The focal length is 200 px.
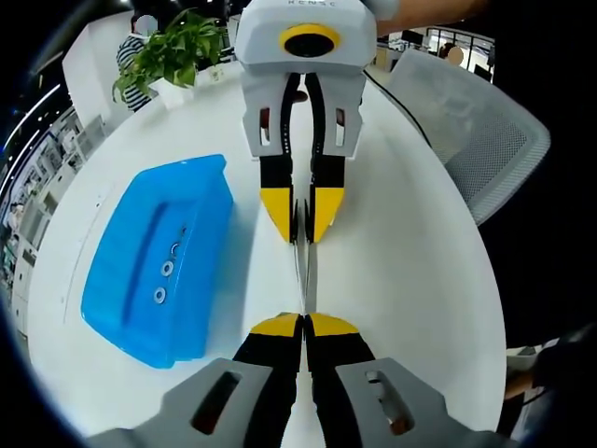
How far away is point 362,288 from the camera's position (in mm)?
136

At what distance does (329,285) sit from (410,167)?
18.0 centimetres

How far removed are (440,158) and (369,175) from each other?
0.167 meters

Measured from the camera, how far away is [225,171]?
0.225 metres

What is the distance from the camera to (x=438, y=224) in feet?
0.535

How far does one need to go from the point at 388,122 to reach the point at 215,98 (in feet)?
1.517

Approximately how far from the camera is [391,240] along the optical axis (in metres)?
0.158

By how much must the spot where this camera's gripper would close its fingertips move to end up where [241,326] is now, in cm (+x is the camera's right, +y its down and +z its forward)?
(-4.7, 1.5, 0.8)

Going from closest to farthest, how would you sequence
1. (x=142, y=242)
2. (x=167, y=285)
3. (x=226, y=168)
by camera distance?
(x=167, y=285) < (x=142, y=242) < (x=226, y=168)

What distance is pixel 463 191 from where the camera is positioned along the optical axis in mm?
200

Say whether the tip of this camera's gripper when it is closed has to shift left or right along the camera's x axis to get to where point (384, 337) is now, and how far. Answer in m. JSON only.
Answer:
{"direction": "right", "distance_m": 0.054}

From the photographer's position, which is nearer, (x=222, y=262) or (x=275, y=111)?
(x=275, y=111)

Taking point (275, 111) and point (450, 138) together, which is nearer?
point (275, 111)

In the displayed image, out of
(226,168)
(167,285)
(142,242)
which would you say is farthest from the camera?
(226,168)

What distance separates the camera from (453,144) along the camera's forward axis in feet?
0.746

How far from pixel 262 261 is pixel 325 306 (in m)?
0.060

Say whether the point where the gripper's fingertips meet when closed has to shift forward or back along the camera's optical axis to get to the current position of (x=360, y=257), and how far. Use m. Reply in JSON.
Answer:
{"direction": "forward", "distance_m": 0.035}

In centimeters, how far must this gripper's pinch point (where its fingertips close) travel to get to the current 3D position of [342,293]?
3.3

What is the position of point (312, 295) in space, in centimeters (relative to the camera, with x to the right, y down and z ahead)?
(0.8, 5.1, 13.6)

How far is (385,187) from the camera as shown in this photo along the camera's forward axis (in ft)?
0.639

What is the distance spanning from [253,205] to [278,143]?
0.082 meters

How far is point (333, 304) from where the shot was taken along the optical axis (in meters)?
0.131

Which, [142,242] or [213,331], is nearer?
[213,331]

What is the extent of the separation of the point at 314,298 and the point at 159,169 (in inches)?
7.61

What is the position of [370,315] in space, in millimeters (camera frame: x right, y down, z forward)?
(49, 64, 124)

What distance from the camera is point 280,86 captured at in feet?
0.344

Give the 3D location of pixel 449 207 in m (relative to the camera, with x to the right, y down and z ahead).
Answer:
(0.164, -0.019, 0.175)
